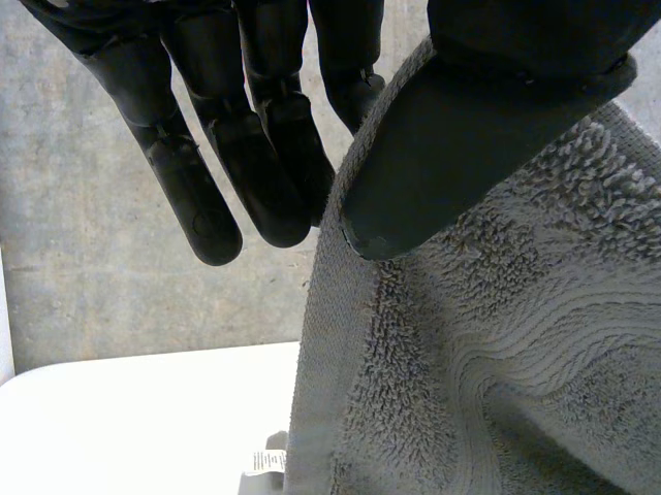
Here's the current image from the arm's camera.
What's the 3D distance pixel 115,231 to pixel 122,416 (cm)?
I'd say 26.4 centimetres.
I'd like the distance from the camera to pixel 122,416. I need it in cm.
Roughly 42.7 centimetres.
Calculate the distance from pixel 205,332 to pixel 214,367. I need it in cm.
approx 8.2 centimetres
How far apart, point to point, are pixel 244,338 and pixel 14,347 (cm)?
Somewhere around 31.2 centimetres.
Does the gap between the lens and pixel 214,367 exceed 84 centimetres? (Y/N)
N
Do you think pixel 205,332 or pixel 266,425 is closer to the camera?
Looks like pixel 266,425.
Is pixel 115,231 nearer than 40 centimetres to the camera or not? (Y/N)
N
